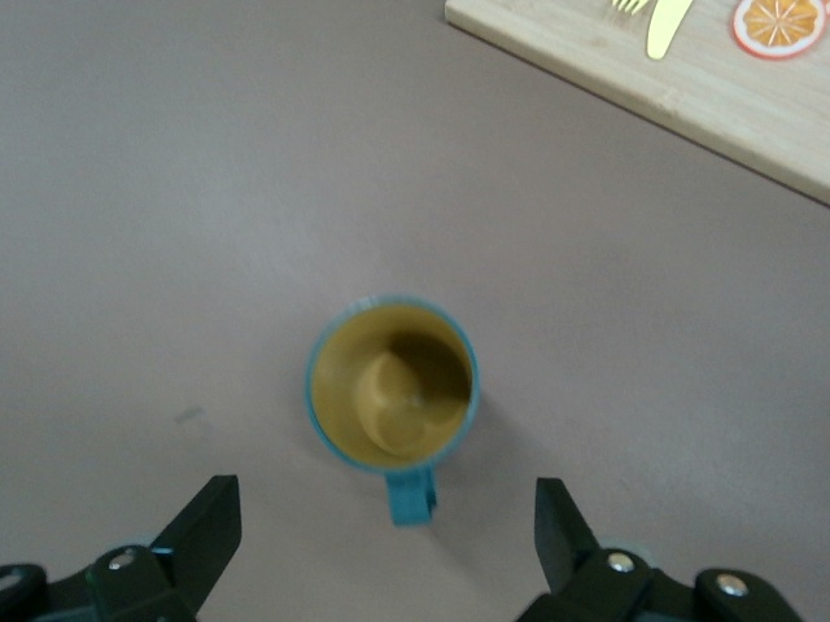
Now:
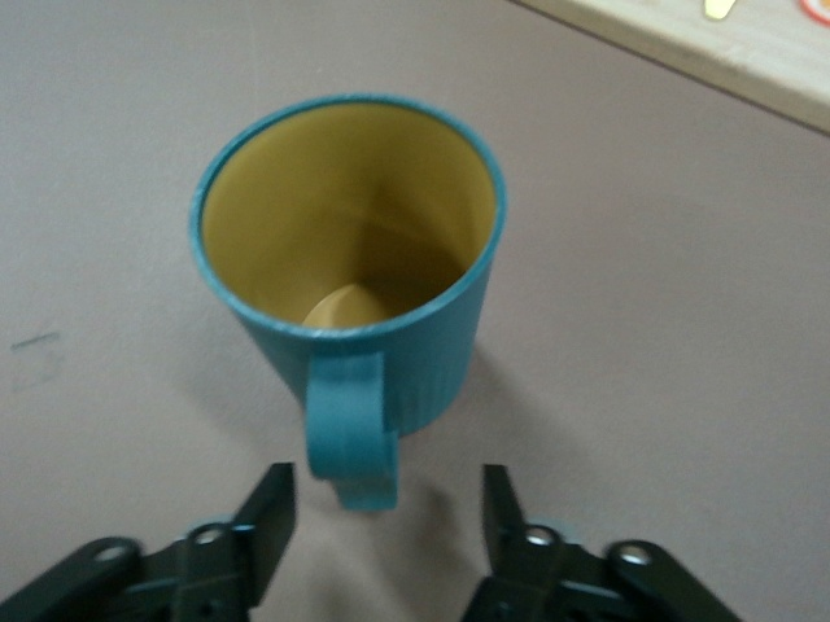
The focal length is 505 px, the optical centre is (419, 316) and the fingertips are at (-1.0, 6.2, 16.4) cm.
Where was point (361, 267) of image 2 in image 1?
[392, 345]
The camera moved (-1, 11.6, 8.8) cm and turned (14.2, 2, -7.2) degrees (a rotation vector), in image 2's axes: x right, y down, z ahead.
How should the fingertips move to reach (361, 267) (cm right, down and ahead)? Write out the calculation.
Match in image 1: (392, 345)
Lens distortion: small
Corrected for the turn = (392, 345) rotated by (-14.2, -2, 7.2) degrees = (361, 470)
Shift in y = 470 - 267 = 203 px
Pixels from centre = 470 - 316 = 154 px
Depth = (focal length * move down - pixels from centre * move ahead) / shift = (505 * 11.6 - 154 * 8.8) / 203 = (5858 - 1355.2) / 203 = 4502.8 / 203 = 22.2 cm
Right of the camera = (x - centre x) * depth / focal length = (361 - 419) * 22.2 / 505 = -2.5 cm
Down from the camera = (y - centre y) * depth / focal length = (267 - 316) * 22.2 / 505 = -2.2 cm
Offset = (right, down, depth) - fingertips = (-2.5, -2.2, 22.2) - (-1.0, 6.2, 16.4) = (-1.5, -8.4, 5.8) cm
Between the fingers? no
